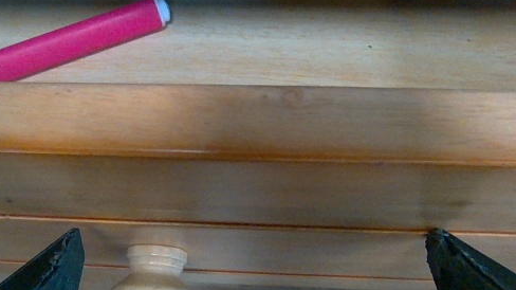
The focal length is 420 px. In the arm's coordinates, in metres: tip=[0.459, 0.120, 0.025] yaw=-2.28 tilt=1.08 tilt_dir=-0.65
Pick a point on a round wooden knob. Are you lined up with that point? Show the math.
Round wooden knob: pixel (151, 281)
Going straight down, the gripper lands at: (246, 239)
Gap right in the picture ≈ -0.024 m
Gap up in the picture ≈ -0.007 m
Picture right, in the arm's axes = (cos(yaw), sin(yaw)) = (cos(-2.28), sin(-2.28)) = (-0.651, -0.759)
Picture up, in the arm's axes = (-sin(yaw), cos(yaw)) = (0.759, -0.651)
Move = gap right * picture right + gap up * picture up = -0.024 * (-0.651, -0.759) + (-0.007) * (0.759, -0.651) = (0.010, 0.023) m
Target = tip + move = (0.459, 0.120) + (0.010, 0.023) = (0.469, 0.143) m
Length of the move = sqrt(0.010^2 + 0.023^2) = 0.025 m
Lined up (within 0.02 m)? 0.025 >= 0.02, so no
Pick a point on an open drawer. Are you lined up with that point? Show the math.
Open drawer: pixel (213, 124)
Going straight down, the gripper lands at: (246, 239)
Gap right in the picture ≈ -0.005 m
Gap up in the picture ≈ 0.006 m
Picture right, in the arm's axes = (cos(yaw), sin(yaw)) = (cos(-2.28), sin(-2.28)) = (-0.651, -0.759)
Picture up, in the arm's axes = (-sin(yaw), cos(yaw)) = (0.759, -0.651)
Move = gap right * picture right + gap up * picture up = -0.005 * (-0.651, -0.759) + 0.006 * (0.759, -0.651) = (0.008, 0.000) m
Target = tip + move = (0.459, 0.120) + (0.008, 0.000) = (0.467, 0.120) m
Length of the move = sqrt(0.008^2 + 0.000^2) = 0.008 m
Lined up (within 0.02 m)? 0.008 < 0.02, so yes
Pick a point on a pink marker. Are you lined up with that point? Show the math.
Pink marker: pixel (55, 44)
Going straight down, the gripper lands at: (246, 239)
Gap right in the picture ≈ -0.078 m
Gap up in the picture ≈ 0.094 m
Picture right, in the arm's axes = (cos(yaw), sin(yaw)) = (cos(-2.28), sin(-2.28)) = (-0.651, -0.759)
Picture up, in the arm's axes = (-sin(yaw), cos(yaw)) = (0.759, -0.651)
Move = gap right * picture right + gap up * picture up = -0.078 * (-0.651, -0.759) + 0.094 * (0.759, -0.651) = (0.122, -0.002) m
Target = tip + move = (0.459, 0.120) + (0.122, -0.002) = (0.581, 0.118) m
Length of the move = sqrt(0.122^2 + (-0.002)^2) = 0.122 m
Lined up (within 0.02 m)? 0.122 >= 0.02, so no
